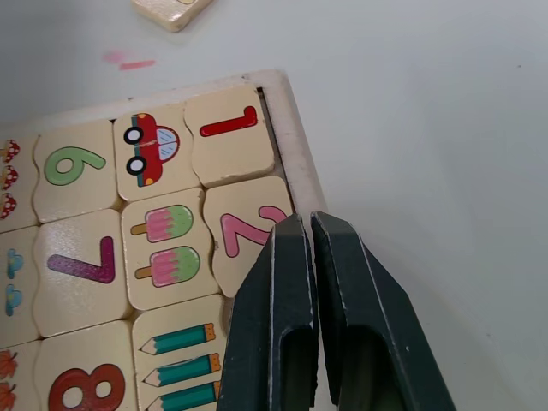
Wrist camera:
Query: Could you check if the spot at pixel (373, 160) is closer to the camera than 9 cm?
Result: No.
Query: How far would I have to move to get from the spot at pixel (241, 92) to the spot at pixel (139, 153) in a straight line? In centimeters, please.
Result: ~4.2 cm.
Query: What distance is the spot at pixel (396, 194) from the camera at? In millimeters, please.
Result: ~110 mm.
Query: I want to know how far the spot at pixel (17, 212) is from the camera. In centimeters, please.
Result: ~11.0 cm.
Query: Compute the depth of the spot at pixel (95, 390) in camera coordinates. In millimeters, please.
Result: ~91 mm.
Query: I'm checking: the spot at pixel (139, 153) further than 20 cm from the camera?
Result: No.
